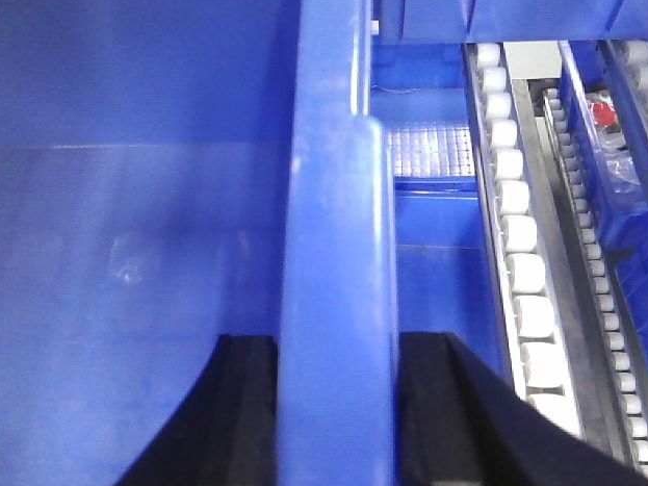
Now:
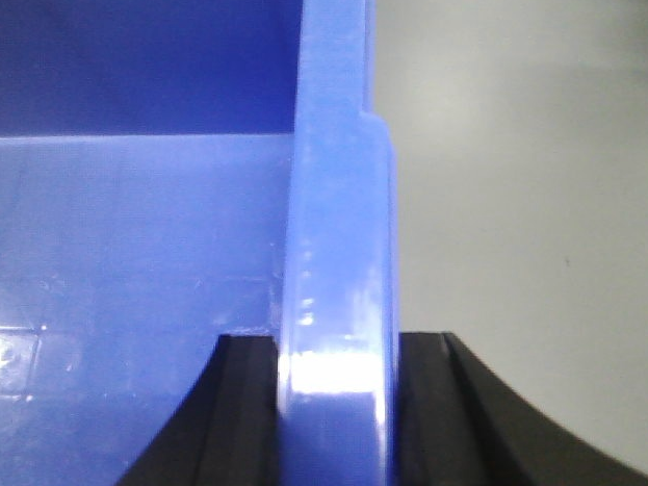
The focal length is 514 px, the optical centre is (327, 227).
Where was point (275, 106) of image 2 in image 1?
[269, 109]
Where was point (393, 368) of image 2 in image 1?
moved
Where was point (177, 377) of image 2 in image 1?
[169, 383]
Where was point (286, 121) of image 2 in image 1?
[281, 123]
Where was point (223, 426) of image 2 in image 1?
on the gripper
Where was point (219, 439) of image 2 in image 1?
on the gripper
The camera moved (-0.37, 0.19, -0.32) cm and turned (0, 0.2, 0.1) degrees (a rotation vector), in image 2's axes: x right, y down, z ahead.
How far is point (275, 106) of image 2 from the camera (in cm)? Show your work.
In image 1: (269, 109)
Lens distortion: small
Corrected for the turn = (269, 109) rotated by (0, -0.2, -0.1) degrees = (267, 109)
Parallax in x = 267 - 275 = -8 px, too small to triangulate
Estimated depth: about 28.5 cm
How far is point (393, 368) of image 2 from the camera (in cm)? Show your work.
In image 1: it moved, so can't triangulate
Estimated depth: about 9.6 cm
